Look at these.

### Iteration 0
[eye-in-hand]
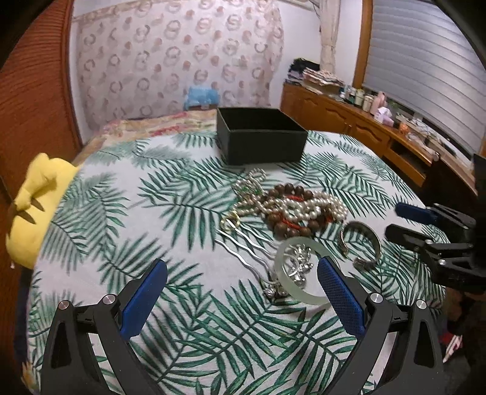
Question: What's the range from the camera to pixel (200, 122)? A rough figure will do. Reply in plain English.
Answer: The camera is 117 centimetres from pixel (200, 122).

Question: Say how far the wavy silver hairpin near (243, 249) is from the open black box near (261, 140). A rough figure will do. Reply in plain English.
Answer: Estimated: 16 centimetres.

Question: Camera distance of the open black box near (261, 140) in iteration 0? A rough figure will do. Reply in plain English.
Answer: I'd say 26 centimetres.


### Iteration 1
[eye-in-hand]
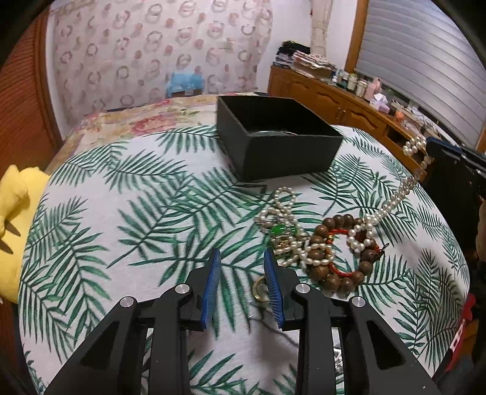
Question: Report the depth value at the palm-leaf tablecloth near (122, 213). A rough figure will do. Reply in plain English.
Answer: About 16 centimetres.

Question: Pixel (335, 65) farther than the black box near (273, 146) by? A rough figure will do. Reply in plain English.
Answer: Around 119 centimetres deeper.

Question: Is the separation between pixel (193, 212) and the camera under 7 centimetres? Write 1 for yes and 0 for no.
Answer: 0


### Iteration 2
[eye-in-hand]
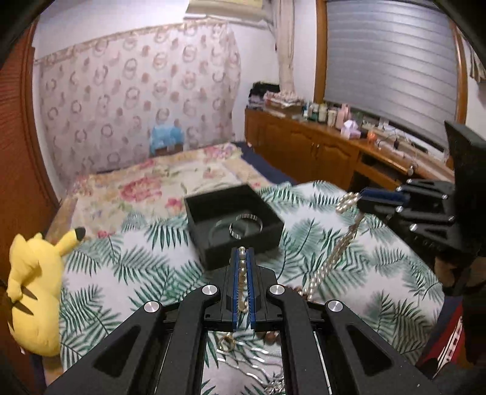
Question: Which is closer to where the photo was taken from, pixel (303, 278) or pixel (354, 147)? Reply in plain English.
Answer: The nearer one is pixel (303, 278).

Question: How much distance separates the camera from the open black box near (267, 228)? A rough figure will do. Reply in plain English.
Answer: The camera is 27 centimetres from the open black box near (267, 228).

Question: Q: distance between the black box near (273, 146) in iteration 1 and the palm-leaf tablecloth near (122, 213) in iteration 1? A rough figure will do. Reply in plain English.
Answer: About 16 centimetres apart.

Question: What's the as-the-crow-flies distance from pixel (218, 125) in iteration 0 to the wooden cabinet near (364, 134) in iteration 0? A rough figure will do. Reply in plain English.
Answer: approx 131 centimetres

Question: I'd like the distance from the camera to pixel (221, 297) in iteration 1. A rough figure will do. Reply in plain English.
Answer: I'd estimate 12 centimetres.

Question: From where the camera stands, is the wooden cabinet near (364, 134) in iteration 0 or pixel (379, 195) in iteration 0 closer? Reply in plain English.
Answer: Pixel (379, 195) in iteration 0, it seems.

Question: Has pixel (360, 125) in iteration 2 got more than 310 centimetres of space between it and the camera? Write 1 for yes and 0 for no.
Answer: 0

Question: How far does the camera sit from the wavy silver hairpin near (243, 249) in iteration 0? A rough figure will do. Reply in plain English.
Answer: That's 18 centimetres.

